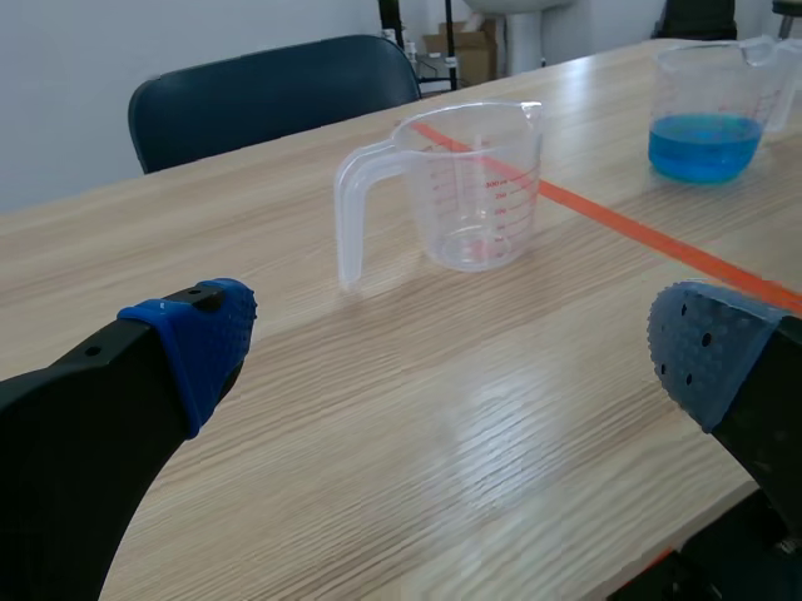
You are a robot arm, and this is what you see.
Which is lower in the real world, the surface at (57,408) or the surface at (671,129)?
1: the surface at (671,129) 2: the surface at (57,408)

1

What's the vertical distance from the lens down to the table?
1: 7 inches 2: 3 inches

1

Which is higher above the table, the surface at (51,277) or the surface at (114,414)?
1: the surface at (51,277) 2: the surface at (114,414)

2

